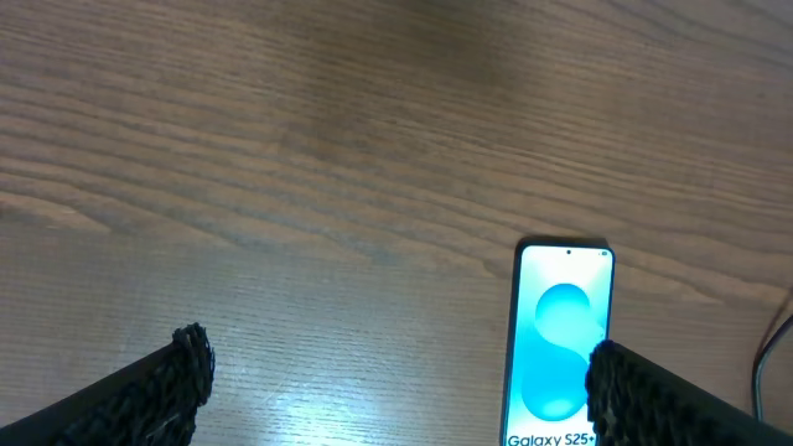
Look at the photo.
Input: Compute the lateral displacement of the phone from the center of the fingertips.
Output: 118 mm right.
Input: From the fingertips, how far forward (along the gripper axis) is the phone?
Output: 172 mm.
